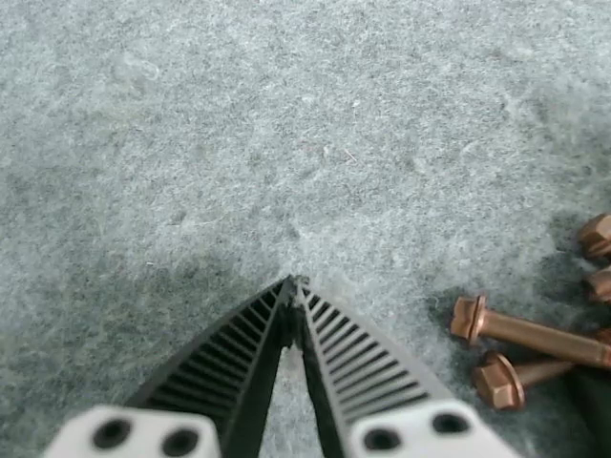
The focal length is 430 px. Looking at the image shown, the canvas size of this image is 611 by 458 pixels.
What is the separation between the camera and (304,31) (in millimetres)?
215

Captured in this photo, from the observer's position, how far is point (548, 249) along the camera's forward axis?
17.5 centimetres

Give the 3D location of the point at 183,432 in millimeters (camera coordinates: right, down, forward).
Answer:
(-21, 35, 74)

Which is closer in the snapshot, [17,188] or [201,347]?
[201,347]

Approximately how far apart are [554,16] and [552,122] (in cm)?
6.3

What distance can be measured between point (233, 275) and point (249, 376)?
0.277 feet

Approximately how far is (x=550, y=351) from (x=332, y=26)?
173 millimetres

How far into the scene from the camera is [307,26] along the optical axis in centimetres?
21.6

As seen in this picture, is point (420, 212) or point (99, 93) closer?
point (420, 212)

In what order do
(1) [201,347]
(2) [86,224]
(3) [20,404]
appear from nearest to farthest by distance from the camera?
(1) [201,347]
(3) [20,404]
(2) [86,224]

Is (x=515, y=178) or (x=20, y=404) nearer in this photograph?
(x=20, y=404)

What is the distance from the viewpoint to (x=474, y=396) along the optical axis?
157 mm

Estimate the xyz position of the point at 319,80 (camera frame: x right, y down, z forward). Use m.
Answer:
(0.006, -0.071, 0.205)

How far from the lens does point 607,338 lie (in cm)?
14.7

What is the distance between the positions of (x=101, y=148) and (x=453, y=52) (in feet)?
0.562

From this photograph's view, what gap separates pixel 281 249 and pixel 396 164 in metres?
0.063

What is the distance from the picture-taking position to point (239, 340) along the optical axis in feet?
0.349

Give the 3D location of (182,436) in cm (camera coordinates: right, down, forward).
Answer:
(-2.1, 3.5, 7.4)

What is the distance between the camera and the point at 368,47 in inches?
8.30

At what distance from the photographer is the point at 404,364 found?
0.305ft

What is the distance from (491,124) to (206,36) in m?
0.143

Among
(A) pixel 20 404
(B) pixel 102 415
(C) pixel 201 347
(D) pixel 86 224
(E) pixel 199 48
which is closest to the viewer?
(B) pixel 102 415

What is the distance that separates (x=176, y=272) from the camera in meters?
0.175
